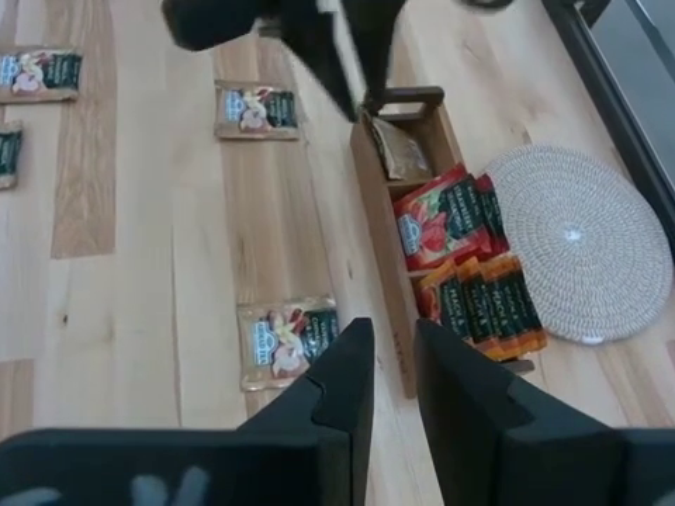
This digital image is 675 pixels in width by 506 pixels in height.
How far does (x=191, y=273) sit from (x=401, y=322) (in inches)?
6.53

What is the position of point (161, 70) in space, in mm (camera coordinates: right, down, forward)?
(-168, -173, 439)

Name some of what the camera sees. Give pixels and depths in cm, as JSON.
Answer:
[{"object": "wooden tray", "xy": [384, 274], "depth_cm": 36.4}]

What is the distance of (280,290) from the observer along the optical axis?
14.27 inches

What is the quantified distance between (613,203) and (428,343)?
42.4 centimetres

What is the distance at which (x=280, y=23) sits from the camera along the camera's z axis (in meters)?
0.244

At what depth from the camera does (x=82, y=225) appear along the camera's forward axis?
36.5cm

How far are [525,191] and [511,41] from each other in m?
0.212

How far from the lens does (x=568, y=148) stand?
0.451 metres

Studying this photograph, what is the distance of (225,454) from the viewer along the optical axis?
3.6 cm

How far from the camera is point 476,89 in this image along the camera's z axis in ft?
1.576

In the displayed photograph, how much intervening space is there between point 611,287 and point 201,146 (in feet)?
1.247

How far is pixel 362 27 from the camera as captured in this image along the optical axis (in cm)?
27.9

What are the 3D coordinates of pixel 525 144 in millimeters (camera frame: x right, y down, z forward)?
(190, -110, 457)

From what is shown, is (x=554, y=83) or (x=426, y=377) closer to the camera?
(x=426, y=377)

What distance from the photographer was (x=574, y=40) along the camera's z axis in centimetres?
51.5

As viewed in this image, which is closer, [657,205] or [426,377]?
[426,377]

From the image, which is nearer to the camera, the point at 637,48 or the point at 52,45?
the point at 52,45
